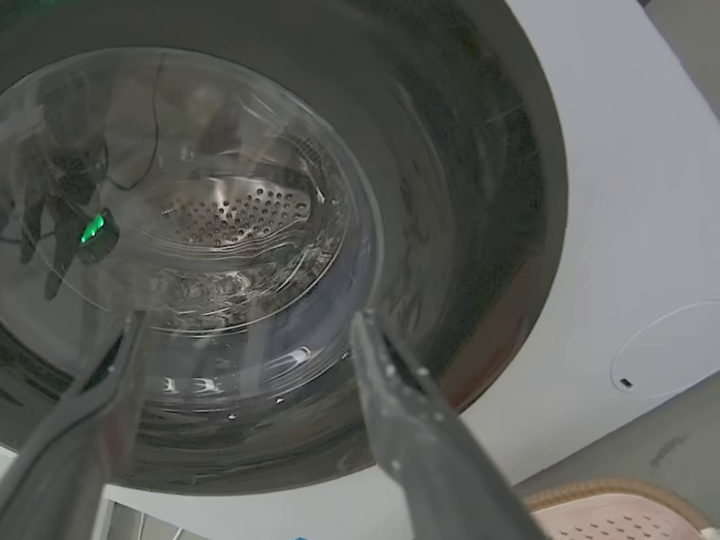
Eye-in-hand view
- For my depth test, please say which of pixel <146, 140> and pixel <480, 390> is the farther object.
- Pixel <480, 390>.
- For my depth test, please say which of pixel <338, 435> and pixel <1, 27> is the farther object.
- Pixel <338, 435>.
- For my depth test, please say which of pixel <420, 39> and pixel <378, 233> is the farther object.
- Pixel <378, 233>.
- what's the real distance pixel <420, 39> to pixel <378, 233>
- ~124 mm.
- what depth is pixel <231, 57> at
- ~262 mm.
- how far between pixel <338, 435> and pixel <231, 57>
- ~301 mm.
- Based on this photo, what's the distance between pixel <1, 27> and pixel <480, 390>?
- ~378 mm.
